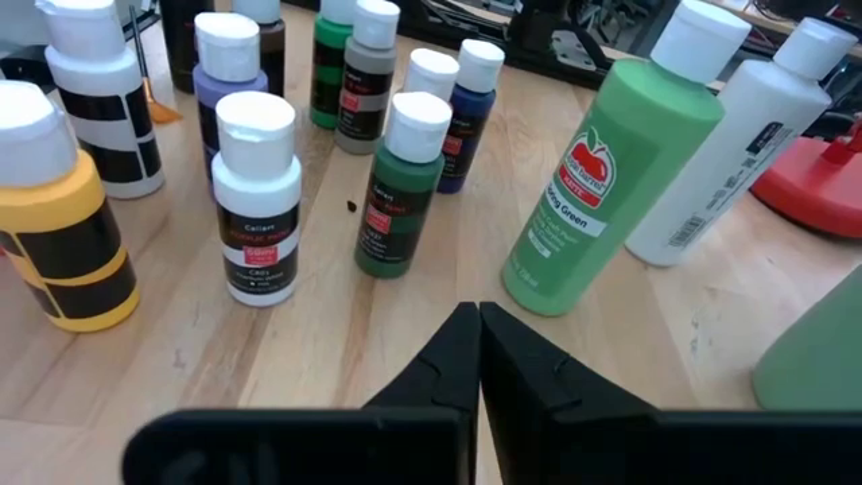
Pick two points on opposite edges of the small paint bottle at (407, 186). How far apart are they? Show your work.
Real size: about 3.0 cm
Edges: (370, 175), (432, 194)
Size in pixels = sqrt((432 - 370)^2 + (194 - 175)^2) = 65 px
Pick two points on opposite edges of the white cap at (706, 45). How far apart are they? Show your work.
Real size: about 2.6 cm
Edges: (669, 23), (729, 59)
Size in pixels = sqrt((729 - 669)^2 + (59 - 23)^2) = 70 px
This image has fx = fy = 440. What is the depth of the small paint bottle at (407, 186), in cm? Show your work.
Depth = focal length * real size / size in pixels = 440 * 3.0 / 65 = 20.3 cm
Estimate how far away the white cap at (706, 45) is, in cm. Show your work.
Depth = focal length * real size / size in pixels = 440 * 2.6 / 70 = 16.3 cm
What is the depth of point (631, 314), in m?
0.276
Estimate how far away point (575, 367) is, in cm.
7.0
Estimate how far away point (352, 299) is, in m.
0.230
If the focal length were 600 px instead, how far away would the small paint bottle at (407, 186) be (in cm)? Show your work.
Depth = focal length * real size / size in pixels = 600 * 3.0 / 65 = 27.7 cm
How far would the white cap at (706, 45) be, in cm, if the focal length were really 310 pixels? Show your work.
Depth = focal length * real size / size in pixels = 310 * 2.6 / 70 = 11.5 cm
